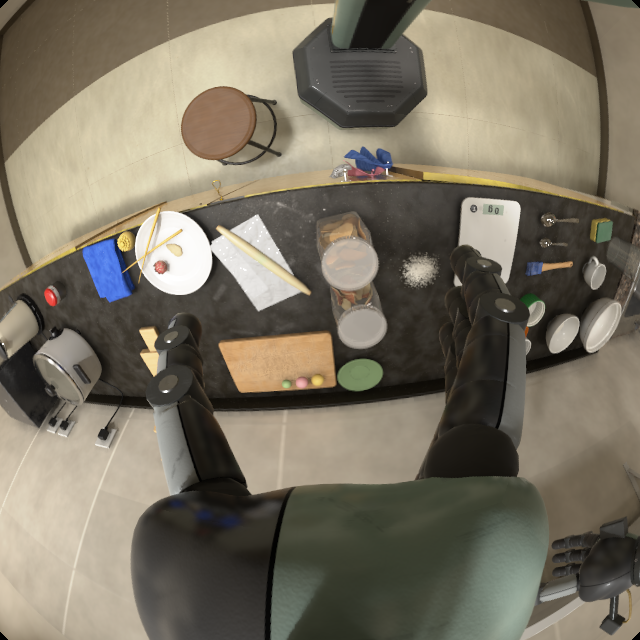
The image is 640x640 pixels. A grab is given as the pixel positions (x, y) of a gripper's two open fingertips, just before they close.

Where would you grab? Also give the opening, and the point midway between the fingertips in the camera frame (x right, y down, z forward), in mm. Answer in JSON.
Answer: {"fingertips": [[539, 232], [554, 205]], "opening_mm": 88, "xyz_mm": [584, -260, 483]}

